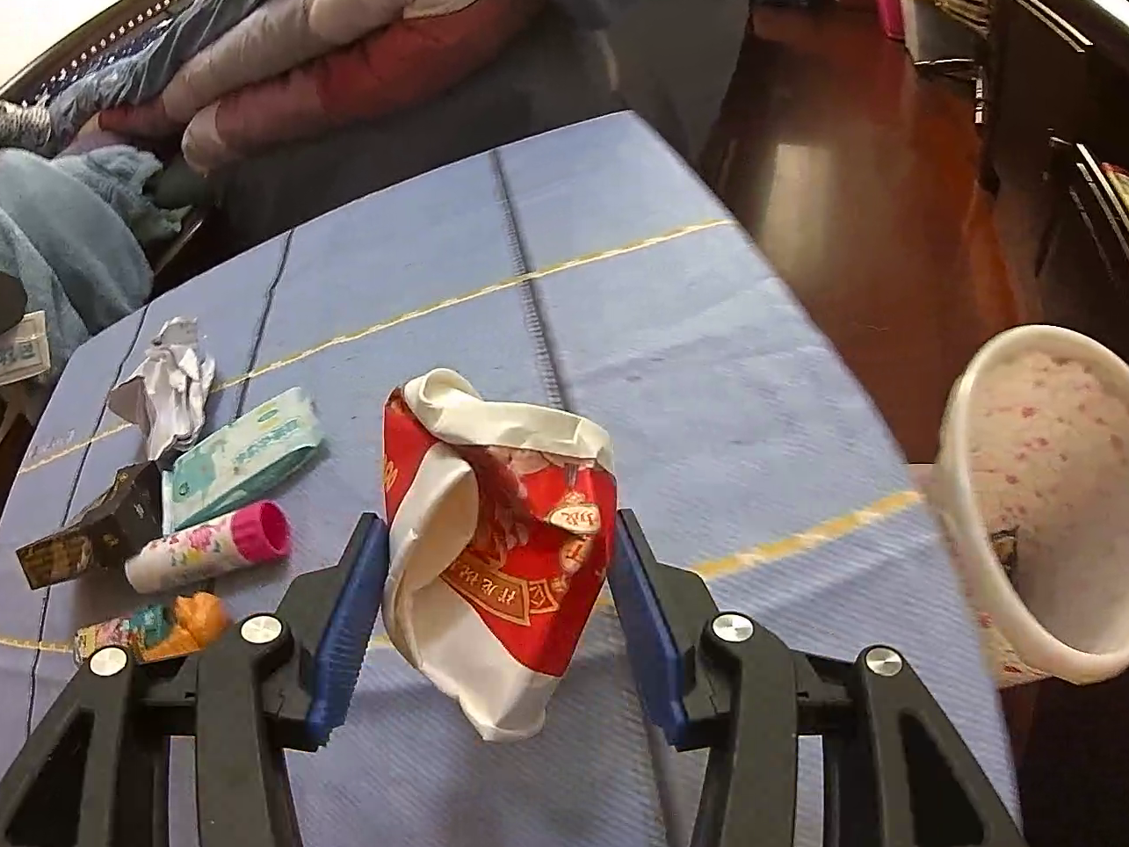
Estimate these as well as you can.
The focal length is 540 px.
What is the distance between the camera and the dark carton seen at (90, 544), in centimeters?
It's 19 cm away.
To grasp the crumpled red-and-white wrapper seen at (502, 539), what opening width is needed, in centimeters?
Somewhere near 4 cm.
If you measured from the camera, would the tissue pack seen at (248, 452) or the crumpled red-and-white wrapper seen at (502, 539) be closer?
Looks like the crumpled red-and-white wrapper.
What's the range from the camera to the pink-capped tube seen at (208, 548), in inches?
Somewhere near 7 in.
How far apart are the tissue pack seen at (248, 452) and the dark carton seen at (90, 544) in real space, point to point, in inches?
Roughly 4 in.
